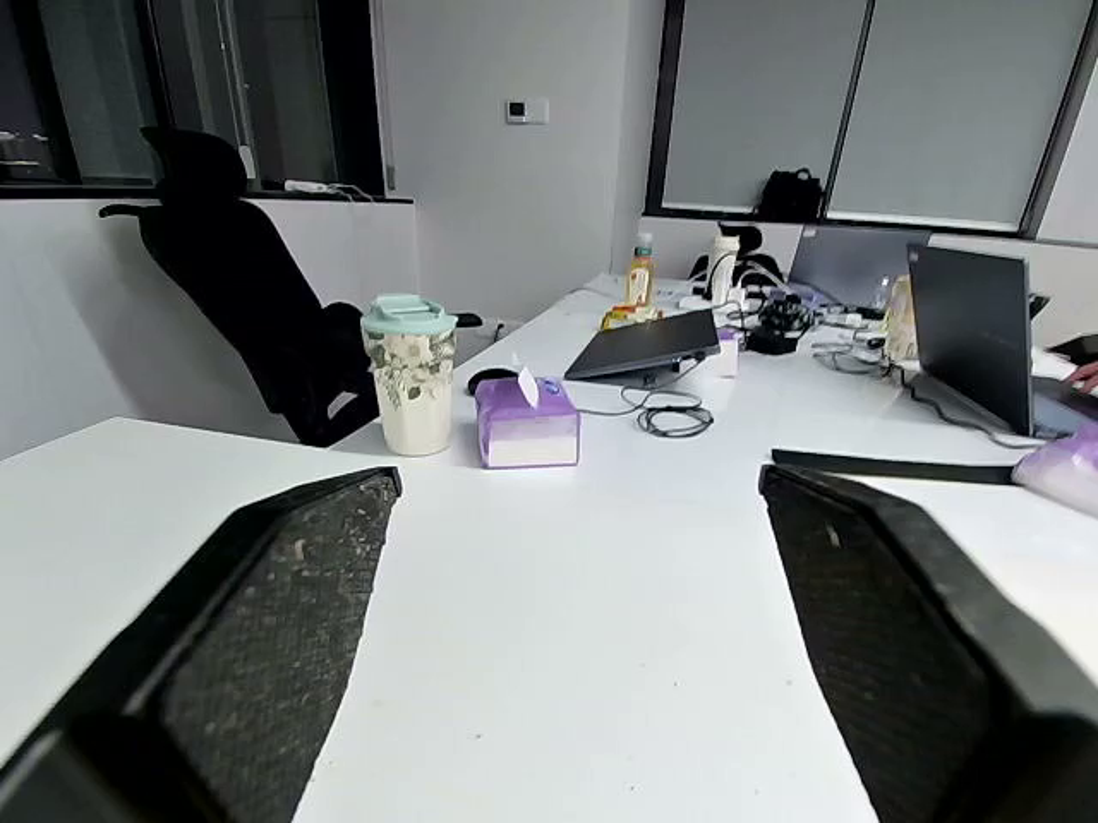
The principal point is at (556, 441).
Please provide the camera-relative position of the lidded cup as an (x, y, z) triple in centimeters, using the convention x forward, y left, z up.
=> (49.4, 14.9, 6.8)
